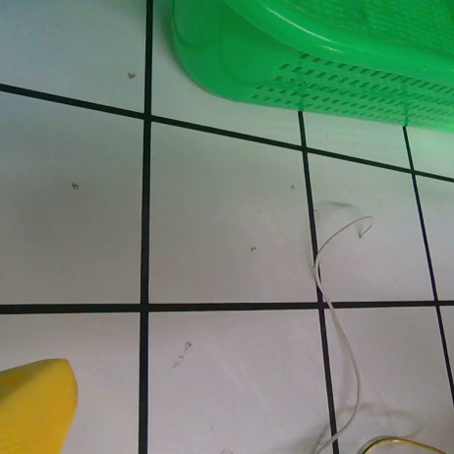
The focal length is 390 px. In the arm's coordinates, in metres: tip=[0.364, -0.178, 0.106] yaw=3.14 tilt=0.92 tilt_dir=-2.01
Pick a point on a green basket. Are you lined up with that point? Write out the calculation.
Green basket: at (361, 59)
Where the gripper would land if it went straight down: (159, 377)
Error right in the image ≈ 0.047 m
Error up in the image ≈ 0.123 m
Image right, in the arm's axes = (cos(yaw), sin(yaw)) = (cos(3.14), sin(3.14)) = (-1.000, 0.002)
Image up, in the arm's axes = (-sin(yaw), cos(yaw)) = (-0.002, -1.000)
Move = error right × image right + error up × image up = 0.047 × (-1.000, 0.002) + 0.123 × (-0.002, -1.000) = (-0.047, -0.123) m
New position = tip + move = (0.364, -0.178) + (-0.047, -0.123) = (0.317, -0.301) m
Distance to move = √((-0.047)² + (-0.123)²) = 0.132 m
Lined up (within 0.02 m)? 0.132 ≥ 0.02, so no
